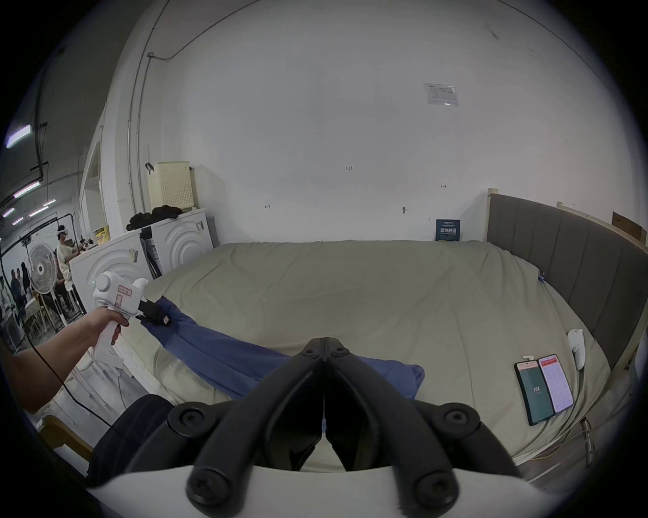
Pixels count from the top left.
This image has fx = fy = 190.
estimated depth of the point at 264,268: 90.6 cm
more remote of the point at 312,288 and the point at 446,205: the point at 446,205
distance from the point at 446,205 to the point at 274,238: 128.9 cm
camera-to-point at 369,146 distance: 106.4 cm
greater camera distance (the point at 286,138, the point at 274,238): the point at 274,238
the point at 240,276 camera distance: 83.8 cm
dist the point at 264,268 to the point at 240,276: 12.6 cm
